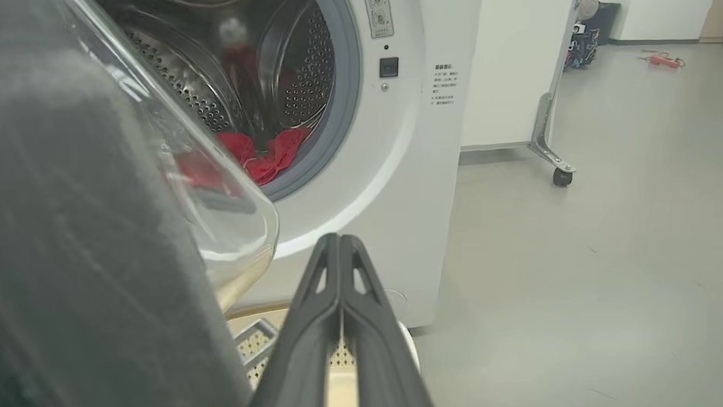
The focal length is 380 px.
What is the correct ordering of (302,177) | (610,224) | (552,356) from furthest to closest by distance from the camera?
(610,224) → (552,356) → (302,177)

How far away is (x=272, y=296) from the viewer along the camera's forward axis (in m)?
0.541

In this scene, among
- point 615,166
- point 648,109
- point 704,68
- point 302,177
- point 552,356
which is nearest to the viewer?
point 302,177

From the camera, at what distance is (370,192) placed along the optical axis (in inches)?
19.27

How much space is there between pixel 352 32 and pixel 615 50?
11.350 ft

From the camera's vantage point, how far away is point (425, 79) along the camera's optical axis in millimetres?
421

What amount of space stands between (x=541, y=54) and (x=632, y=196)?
1.602 feet

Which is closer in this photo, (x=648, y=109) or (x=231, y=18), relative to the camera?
(x=231, y=18)

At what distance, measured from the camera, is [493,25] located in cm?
102.3

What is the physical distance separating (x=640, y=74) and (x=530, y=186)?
1780 mm

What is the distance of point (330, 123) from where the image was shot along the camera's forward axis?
43.8 centimetres

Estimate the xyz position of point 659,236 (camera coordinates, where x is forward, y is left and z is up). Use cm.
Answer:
(96.6, -74.1, -8.2)

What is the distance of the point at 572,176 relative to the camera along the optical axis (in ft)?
4.027

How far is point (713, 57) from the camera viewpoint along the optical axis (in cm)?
285.1

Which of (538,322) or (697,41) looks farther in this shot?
(697,41)

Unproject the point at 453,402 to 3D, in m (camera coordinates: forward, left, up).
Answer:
(0.581, -0.142, -0.308)

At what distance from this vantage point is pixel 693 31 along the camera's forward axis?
115.37 inches

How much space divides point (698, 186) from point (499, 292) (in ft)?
2.871

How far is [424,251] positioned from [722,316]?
652 millimetres

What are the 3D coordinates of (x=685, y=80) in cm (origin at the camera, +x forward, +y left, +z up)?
(220.6, -184.6, 70.5)

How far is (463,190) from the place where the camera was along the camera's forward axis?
1.137 meters

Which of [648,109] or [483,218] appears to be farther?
[648,109]

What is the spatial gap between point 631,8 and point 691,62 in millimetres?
566
